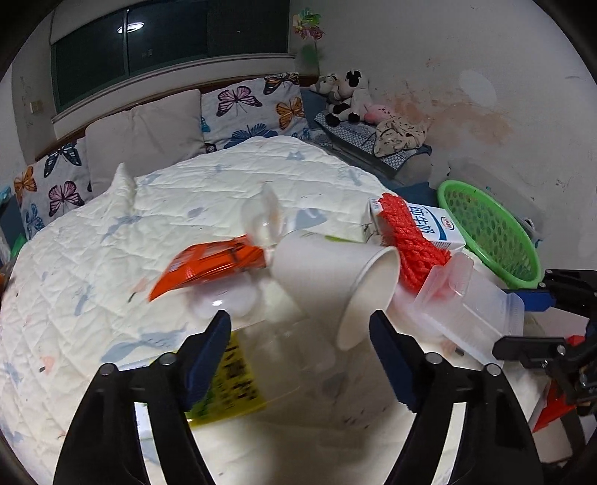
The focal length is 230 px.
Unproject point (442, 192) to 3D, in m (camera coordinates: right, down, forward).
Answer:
(0.249, -0.105, 0.329)

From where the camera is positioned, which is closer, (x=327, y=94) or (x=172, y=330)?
(x=172, y=330)

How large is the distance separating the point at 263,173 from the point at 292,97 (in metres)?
0.918

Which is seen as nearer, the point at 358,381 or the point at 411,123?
the point at 358,381

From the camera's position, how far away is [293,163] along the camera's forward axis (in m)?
0.392

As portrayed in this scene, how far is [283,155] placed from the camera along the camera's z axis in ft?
1.380

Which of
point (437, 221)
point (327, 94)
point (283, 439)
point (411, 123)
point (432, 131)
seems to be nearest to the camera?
point (283, 439)

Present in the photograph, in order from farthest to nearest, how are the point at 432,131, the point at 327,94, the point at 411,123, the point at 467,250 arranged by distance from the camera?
the point at 327,94 → the point at 411,123 → the point at 432,131 → the point at 467,250

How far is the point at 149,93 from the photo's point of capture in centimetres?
110.4

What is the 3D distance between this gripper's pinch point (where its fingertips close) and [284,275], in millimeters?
45

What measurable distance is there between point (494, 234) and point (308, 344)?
19.92 inches

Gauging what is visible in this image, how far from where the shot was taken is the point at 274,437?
12.1cm

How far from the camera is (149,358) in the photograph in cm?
15.1

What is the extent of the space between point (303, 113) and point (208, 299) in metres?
1.226

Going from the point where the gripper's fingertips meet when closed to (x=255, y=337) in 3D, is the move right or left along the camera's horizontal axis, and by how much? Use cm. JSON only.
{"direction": "left", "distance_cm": 2.6}

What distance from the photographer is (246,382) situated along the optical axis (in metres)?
0.112

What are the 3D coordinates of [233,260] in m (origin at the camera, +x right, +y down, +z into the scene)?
(-0.044, 0.005, 0.155)

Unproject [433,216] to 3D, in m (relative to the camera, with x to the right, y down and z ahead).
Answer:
(0.154, -0.043, 0.226)

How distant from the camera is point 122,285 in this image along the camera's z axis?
0.198 metres

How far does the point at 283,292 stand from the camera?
0.207 meters

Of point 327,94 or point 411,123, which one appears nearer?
point 411,123

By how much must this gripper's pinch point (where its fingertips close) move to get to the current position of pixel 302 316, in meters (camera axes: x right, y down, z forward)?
(0.004, 0.019, 0.059)

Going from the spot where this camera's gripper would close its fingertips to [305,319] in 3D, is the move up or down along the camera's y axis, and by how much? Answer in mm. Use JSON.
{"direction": "down", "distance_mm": 20}

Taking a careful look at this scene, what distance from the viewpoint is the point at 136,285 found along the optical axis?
0.657 ft

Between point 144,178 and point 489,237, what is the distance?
0.763 m

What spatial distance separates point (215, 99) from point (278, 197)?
87.7 cm

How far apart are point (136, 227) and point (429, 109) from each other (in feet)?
4.045
